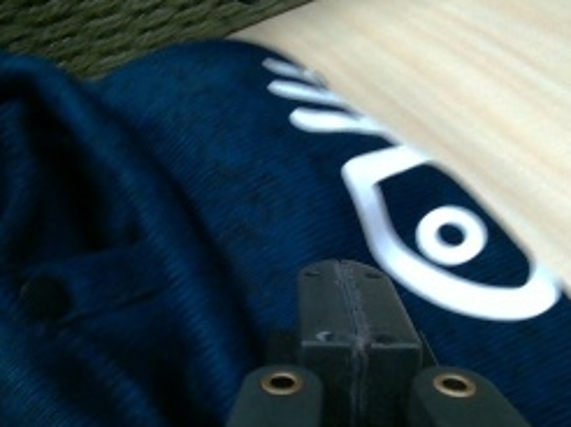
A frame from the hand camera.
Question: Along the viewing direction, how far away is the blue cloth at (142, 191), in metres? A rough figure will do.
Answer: 0.14

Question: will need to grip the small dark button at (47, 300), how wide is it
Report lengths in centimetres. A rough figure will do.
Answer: 1

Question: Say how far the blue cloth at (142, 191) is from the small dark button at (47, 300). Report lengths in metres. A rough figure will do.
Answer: 0.04

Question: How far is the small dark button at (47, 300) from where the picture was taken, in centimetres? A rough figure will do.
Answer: 13

